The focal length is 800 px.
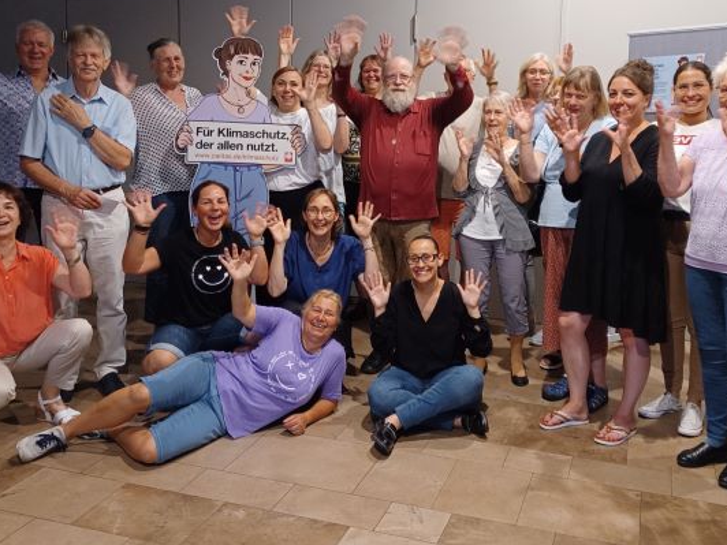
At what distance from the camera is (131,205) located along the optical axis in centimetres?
351

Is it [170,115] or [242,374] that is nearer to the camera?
[242,374]

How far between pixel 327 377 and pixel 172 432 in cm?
67

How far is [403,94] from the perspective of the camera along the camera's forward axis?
3932 mm

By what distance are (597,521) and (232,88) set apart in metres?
2.57

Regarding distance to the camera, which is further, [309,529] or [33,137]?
[33,137]

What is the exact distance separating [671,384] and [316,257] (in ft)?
5.70

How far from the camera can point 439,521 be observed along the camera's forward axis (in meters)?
2.59

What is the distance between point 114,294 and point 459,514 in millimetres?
2086

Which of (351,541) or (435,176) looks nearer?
(351,541)

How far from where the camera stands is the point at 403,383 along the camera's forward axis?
335 cm

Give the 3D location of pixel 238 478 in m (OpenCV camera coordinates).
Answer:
(-0.45, 0.74, 2.91)

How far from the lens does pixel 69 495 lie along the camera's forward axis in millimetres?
2800

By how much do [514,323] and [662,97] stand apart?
5.01 ft

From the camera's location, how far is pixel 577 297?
10.4ft

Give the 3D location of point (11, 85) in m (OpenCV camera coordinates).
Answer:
(-1.77, -0.94, 4.15)

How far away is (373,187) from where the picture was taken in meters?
4.02

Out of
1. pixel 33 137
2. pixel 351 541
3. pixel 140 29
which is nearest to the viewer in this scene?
pixel 351 541

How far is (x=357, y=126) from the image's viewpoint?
419cm

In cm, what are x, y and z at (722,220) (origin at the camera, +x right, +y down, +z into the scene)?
(122, -18, 264)

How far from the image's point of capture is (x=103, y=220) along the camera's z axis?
12.5 feet

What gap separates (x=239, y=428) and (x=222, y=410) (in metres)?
0.11

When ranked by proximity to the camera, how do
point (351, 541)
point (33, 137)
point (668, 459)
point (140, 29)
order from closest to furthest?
1. point (351, 541)
2. point (668, 459)
3. point (33, 137)
4. point (140, 29)
